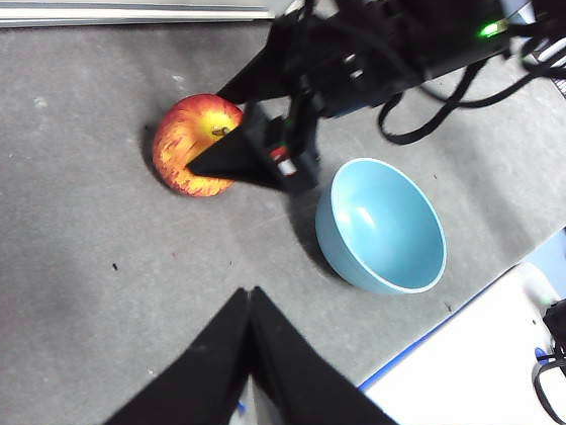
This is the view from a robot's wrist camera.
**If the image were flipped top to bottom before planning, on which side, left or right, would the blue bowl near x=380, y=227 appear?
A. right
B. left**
A

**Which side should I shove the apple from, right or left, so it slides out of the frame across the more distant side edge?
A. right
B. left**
B

